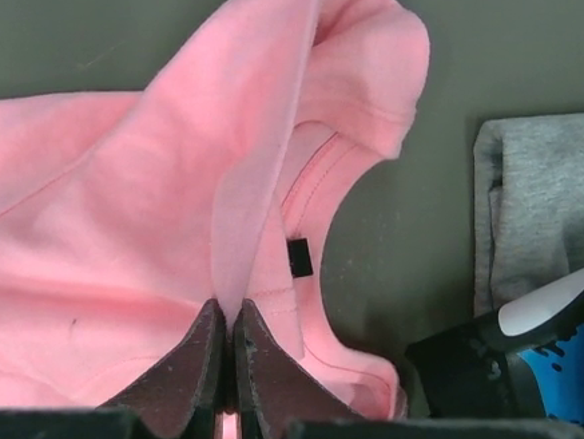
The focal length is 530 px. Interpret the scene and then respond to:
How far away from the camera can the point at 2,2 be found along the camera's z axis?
0.658ft

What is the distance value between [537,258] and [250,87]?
0.138m

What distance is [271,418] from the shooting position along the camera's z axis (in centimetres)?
6.9

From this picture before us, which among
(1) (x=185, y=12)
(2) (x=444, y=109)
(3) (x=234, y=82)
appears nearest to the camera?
(3) (x=234, y=82)

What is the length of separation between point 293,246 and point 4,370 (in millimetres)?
131

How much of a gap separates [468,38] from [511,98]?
0.032 meters

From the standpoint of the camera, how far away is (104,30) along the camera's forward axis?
0.682 ft

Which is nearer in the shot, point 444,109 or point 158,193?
point 158,193

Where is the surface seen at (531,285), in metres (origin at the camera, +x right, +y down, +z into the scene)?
(0.102, 0.029, 0.232)

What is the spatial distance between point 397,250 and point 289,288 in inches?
2.78

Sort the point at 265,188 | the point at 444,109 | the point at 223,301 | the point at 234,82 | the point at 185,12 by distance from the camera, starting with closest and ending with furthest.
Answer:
1. the point at 223,301
2. the point at 265,188
3. the point at 234,82
4. the point at 185,12
5. the point at 444,109

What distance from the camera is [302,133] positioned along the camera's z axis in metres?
0.215

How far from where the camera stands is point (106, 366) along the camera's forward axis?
19.8 centimetres

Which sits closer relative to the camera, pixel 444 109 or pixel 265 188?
pixel 265 188

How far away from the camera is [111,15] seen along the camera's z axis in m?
0.208

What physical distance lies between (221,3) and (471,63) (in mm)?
109

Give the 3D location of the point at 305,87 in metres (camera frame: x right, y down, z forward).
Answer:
(0.005, -0.049, 0.198)

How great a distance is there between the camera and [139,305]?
0.645 ft

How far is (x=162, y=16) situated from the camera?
0.211 metres

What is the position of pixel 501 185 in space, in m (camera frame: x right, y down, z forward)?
(0.089, -0.014, 0.232)

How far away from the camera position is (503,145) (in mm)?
228

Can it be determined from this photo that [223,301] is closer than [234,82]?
Yes

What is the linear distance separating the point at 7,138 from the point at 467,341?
200 mm
